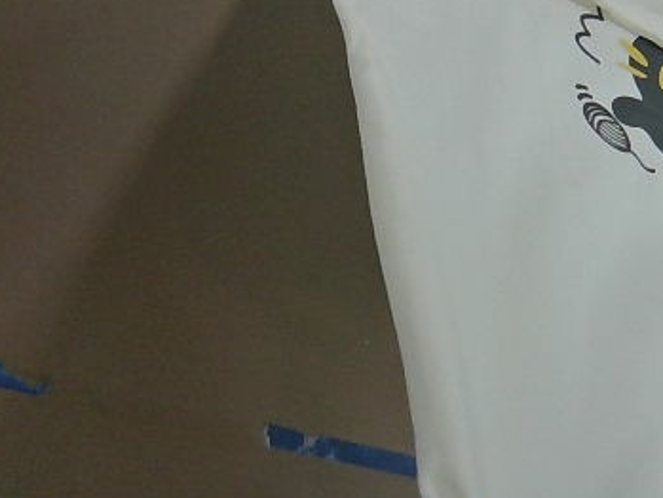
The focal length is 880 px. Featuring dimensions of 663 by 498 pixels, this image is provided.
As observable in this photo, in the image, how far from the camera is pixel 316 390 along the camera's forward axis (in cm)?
40.7

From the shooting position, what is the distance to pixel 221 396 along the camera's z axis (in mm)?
397

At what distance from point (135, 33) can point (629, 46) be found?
0.230 meters

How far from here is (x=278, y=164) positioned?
402mm

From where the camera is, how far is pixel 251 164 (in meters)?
0.400

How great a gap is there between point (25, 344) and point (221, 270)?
3.31 inches

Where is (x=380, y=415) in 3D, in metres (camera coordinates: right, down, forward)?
(0.023, 0.077, 0.414)

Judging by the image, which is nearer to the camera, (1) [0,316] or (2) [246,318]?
(1) [0,316]

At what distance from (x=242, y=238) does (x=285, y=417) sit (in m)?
0.082

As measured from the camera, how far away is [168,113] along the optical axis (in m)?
0.393

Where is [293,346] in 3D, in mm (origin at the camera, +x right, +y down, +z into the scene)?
(-17, 44, 404)

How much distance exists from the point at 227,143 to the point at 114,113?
4.9 cm

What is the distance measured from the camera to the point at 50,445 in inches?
14.83

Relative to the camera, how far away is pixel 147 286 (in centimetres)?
39.0

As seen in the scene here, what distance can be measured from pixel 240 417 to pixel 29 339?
9.4 centimetres

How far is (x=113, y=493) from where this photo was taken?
1.261 feet

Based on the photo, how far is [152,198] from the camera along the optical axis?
39.1 cm

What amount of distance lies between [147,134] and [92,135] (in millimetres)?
23

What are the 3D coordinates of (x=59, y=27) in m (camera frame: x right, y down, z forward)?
(-0.115, -0.094, 0.381)
